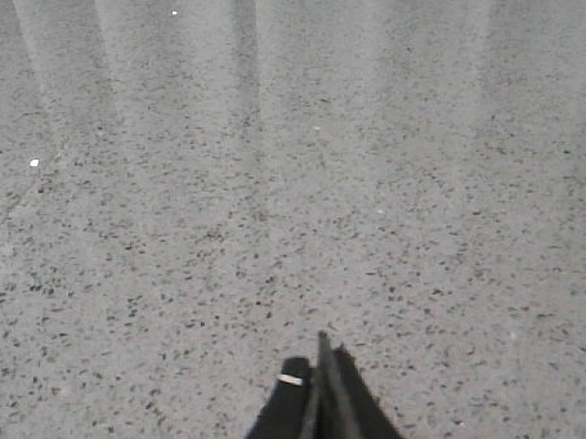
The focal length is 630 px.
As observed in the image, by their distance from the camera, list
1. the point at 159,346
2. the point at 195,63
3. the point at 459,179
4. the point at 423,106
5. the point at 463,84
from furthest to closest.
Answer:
the point at 195,63 → the point at 463,84 → the point at 423,106 → the point at 459,179 → the point at 159,346

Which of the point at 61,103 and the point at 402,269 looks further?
the point at 61,103

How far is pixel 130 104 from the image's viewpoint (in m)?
0.348

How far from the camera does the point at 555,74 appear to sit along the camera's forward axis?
0.376 meters

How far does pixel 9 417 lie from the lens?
0.577 ft

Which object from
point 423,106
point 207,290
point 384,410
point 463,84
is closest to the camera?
point 384,410

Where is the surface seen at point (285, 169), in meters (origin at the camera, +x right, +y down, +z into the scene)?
(-0.003, -0.023, 0.287)

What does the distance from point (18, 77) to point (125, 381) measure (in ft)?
0.859

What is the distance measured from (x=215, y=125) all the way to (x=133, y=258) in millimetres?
112

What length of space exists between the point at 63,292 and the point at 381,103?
19.9 cm

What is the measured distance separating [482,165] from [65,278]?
182 millimetres

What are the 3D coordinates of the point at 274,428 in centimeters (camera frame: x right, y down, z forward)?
(-0.2, 2.8, 8.6)

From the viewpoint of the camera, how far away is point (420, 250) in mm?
234

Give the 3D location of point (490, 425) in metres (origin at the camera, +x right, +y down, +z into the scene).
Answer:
(0.053, 0.055, 0.169)

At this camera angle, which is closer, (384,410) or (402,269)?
(384,410)

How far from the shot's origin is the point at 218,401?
0.178 m

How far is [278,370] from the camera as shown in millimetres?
187

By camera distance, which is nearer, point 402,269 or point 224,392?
point 224,392

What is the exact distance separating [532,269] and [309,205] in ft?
0.295

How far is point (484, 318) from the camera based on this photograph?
8.00 inches

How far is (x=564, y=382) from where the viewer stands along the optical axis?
7.11 inches

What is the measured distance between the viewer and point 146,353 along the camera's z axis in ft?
0.638

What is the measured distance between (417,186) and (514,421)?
12.3 centimetres
